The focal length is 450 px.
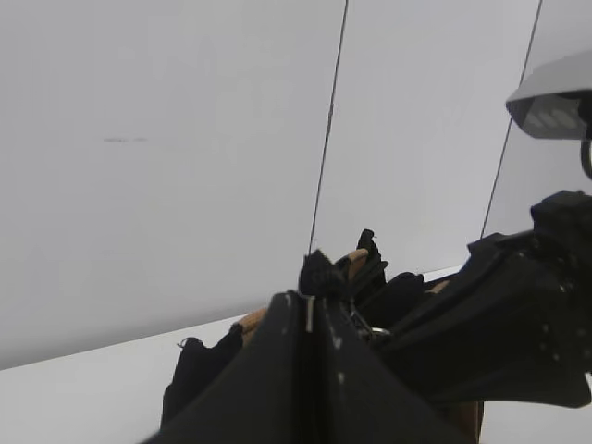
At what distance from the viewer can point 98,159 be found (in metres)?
0.461

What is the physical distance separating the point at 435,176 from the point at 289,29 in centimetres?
35.8

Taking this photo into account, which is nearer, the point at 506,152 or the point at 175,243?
the point at 175,243

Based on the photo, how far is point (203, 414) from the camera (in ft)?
0.221

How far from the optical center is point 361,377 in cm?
7.9

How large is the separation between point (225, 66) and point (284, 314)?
438 millimetres

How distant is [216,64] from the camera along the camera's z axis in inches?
19.34

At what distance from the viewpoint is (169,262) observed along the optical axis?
542 millimetres

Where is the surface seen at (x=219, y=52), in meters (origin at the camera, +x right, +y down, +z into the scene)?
(-0.082, -0.165, 0.488)

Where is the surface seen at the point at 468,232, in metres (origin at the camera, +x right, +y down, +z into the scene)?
(0.321, 0.048, 0.850)

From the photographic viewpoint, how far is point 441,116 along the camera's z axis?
70.6cm

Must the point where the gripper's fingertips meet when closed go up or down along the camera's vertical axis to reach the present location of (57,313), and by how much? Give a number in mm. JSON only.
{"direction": "down", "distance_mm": 78}

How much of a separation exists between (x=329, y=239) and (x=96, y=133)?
0.349 metres

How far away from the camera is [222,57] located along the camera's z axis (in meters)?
0.492

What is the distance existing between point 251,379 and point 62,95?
42.5cm

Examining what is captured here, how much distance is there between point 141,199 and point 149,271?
0.296 feet

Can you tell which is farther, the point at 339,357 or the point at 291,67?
the point at 291,67

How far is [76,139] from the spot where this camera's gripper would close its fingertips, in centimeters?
40.1

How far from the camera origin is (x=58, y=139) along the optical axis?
435 mm

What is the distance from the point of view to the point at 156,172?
497 mm

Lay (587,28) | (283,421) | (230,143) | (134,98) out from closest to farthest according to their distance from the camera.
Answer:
1. (283,421)
2. (134,98)
3. (230,143)
4. (587,28)

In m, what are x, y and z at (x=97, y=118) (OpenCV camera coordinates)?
(-0.194, -0.086, 0.447)

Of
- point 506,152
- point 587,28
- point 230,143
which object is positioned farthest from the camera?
point 506,152

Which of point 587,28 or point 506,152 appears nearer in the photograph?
point 587,28

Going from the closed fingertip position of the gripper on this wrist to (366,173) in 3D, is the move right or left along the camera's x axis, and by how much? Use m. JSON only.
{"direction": "right", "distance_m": 0.100}

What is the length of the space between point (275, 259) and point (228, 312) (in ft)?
0.307

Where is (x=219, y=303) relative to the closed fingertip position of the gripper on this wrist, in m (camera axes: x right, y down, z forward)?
(-0.104, 0.093, 0.482)
